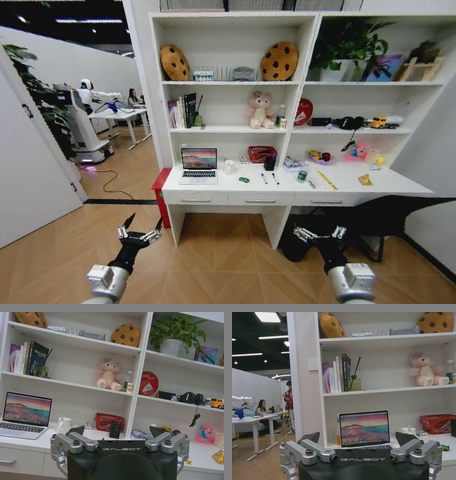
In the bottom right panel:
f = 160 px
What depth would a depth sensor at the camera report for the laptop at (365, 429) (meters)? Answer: 1.0
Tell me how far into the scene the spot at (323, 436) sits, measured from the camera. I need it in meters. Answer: 1.0
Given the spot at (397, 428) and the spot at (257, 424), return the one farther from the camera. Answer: spot at (257, 424)
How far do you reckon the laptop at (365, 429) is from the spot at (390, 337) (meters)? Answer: 0.6
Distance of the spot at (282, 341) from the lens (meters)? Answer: 6.3
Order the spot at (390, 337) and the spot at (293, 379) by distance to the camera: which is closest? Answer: spot at (390, 337)
